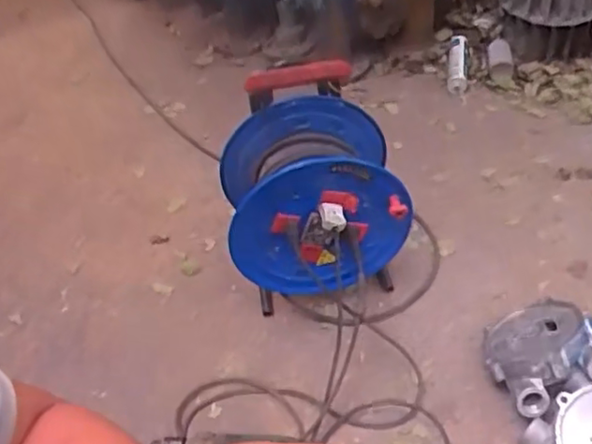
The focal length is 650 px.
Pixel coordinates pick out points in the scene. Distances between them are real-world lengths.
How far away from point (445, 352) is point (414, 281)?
16.6cm

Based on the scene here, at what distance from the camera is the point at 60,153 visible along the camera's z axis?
183.5 cm

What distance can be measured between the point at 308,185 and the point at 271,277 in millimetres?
222

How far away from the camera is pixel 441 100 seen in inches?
66.78

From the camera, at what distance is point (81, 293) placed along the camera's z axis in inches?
53.33

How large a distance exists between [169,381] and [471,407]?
523 millimetres

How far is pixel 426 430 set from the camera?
3.293 ft

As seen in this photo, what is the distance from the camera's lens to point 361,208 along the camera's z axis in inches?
41.80

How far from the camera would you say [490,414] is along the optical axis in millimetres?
1019

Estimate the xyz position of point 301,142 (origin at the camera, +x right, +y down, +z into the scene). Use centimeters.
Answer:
(0.9, -13.7, 112.4)

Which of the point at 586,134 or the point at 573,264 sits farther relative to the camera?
the point at 586,134

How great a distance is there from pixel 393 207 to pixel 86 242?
0.751 meters

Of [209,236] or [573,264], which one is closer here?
[573,264]

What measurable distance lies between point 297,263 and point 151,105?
97.6 cm

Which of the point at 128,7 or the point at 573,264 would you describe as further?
the point at 128,7

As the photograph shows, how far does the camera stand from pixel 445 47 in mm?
1748

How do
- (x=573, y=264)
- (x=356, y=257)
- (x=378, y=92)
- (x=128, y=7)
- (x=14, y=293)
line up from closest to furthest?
(x=356, y=257), (x=573, y=264), (x=14, y=293), (x=378, y=92), (x=128, y=7)

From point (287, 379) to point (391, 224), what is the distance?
32.1cm

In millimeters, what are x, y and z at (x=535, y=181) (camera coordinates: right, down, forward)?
(512, -87, 1398)

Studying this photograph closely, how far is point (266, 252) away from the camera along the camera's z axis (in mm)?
1113

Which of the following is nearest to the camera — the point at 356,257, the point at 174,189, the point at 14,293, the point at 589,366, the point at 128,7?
the point at 589,366

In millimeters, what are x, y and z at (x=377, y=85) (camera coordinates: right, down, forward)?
(220, -367, 1751)

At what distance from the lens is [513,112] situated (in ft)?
5.083
